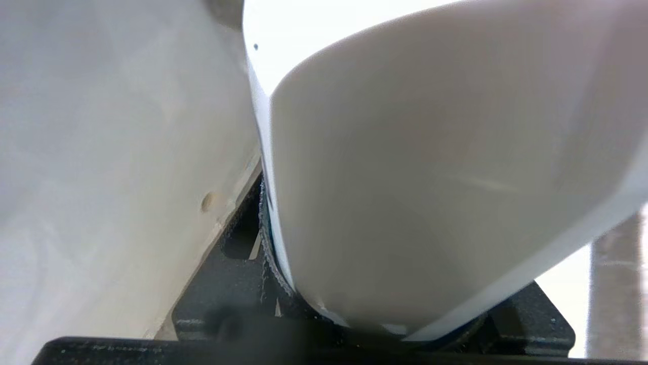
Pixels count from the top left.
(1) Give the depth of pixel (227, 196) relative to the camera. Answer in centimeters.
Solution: 28
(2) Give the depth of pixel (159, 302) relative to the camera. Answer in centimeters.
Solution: 24
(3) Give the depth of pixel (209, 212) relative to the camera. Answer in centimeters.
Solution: 27
